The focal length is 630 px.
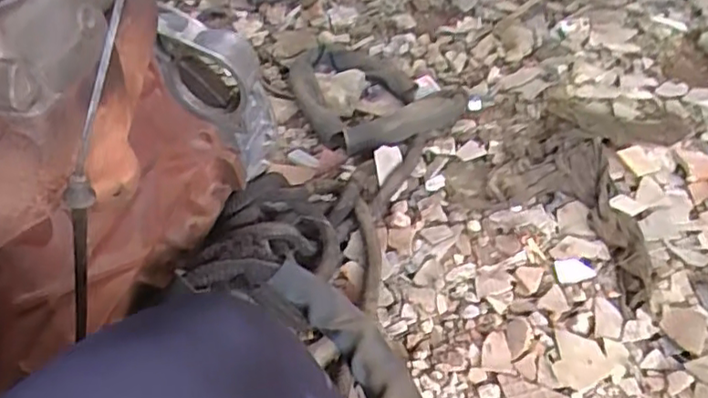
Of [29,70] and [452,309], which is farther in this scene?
[452,309]

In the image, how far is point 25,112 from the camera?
1.290 feet

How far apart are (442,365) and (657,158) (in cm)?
56.4

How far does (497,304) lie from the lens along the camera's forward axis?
0.90 metres

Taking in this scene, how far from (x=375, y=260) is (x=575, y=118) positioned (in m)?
0.49

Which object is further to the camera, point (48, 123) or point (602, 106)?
point (602, 106)

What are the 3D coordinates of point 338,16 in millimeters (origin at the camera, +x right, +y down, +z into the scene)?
(-40, -457, 1579)

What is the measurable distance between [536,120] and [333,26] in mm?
582

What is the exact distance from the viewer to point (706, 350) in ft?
2.62

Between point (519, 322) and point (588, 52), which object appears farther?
point (588, 52)

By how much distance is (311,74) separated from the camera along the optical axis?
4.129 ft

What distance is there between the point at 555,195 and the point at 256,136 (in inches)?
19.90

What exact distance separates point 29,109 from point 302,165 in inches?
30.73

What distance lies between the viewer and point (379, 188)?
1.07m

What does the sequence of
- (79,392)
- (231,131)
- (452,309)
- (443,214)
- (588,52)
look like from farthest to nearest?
(588,52)
(443,214)
(452,309)
(231,131)
(79,392)

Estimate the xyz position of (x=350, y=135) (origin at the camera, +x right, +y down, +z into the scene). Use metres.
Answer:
(-0.006, -0.117, 1.159)

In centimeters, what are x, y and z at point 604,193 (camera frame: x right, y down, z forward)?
(40.2, -1.0, 100.8)

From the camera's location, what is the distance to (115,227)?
683 millimetres

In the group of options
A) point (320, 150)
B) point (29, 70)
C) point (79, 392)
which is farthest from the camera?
point (320, 150)

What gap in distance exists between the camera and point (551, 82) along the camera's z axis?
126.2 cm

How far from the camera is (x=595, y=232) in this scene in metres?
0.97

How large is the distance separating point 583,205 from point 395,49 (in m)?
0.59

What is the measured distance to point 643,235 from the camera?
0.95 metres
